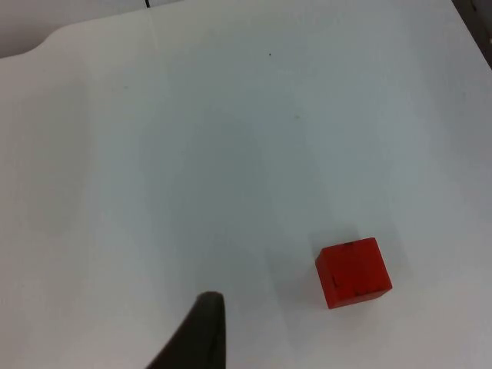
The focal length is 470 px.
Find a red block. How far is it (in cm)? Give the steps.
Pixel: (354, 273)
Edge pixels: (320, 281), (383, 263)
Apparent size = √((383 - 320)² + (281 - 263)²) = 66 px
Actual size ≈ 6.1 cm
Distance from the camera = focal length · actual size / apparent size = 470 · 6.1 / 66 = 43.4 cm
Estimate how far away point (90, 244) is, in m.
0.479
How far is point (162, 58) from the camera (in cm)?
57.1
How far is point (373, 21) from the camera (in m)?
0.589
